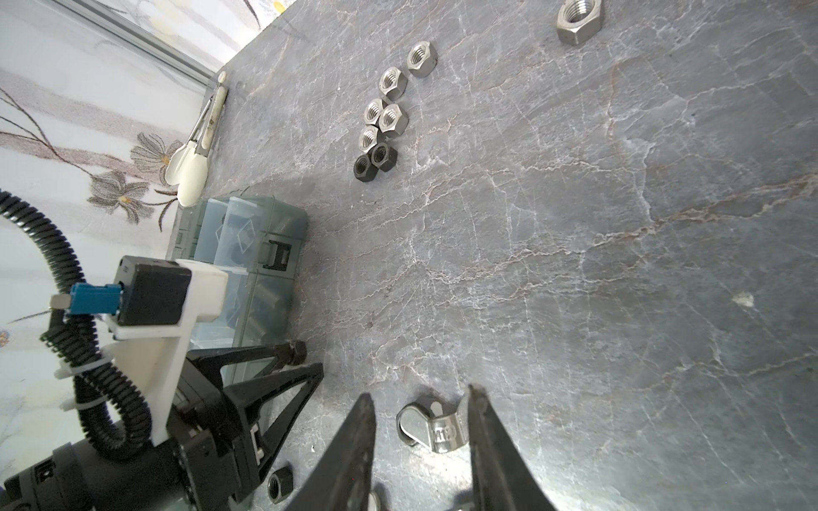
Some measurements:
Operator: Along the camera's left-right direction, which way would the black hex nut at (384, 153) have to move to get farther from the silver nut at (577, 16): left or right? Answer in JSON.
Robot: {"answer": "left"}
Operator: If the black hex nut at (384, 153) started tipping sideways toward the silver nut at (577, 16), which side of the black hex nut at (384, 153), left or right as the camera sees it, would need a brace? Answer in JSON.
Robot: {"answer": "right"}
